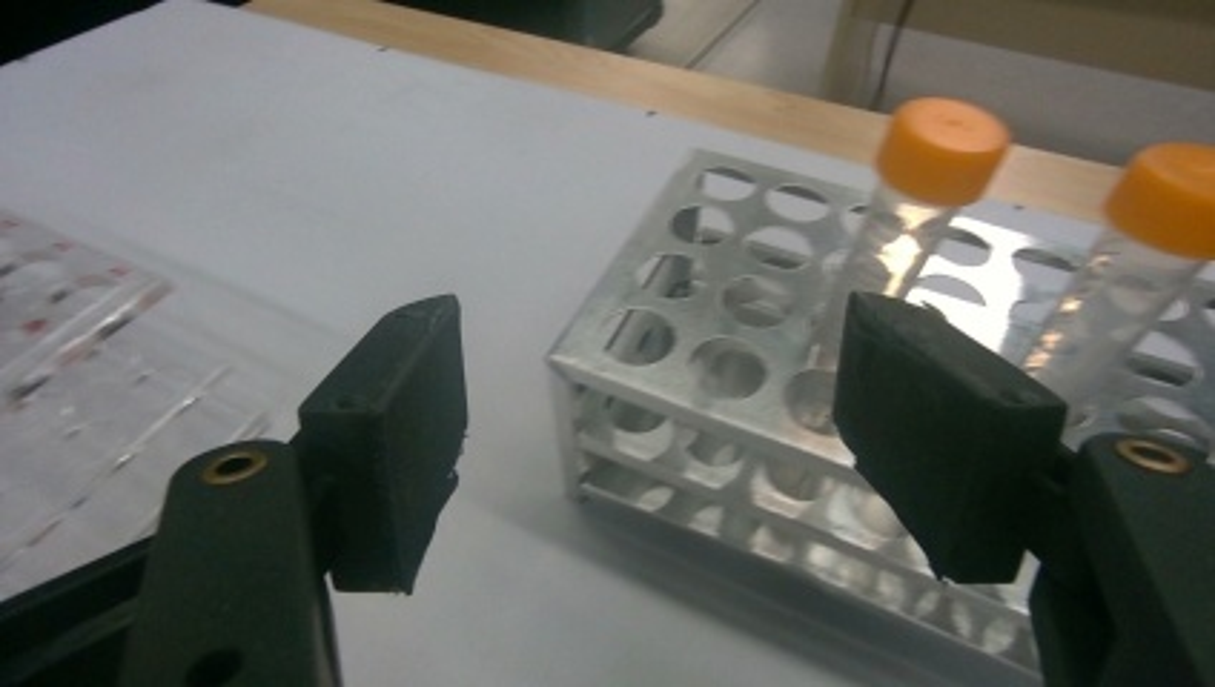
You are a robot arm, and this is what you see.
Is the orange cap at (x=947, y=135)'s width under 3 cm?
Yes.
